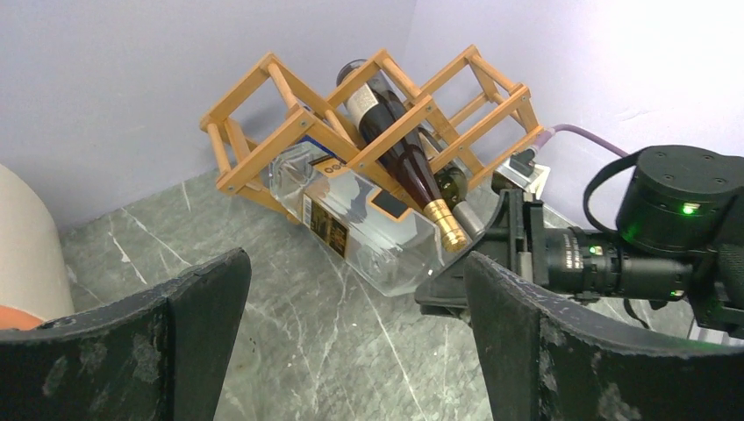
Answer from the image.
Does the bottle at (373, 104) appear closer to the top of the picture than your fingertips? yes
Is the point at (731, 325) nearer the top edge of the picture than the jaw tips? no
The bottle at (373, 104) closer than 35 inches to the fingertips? yes
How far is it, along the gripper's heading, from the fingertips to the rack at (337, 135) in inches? approx. 10.1 inches
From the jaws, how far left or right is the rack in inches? 1.4 inches left
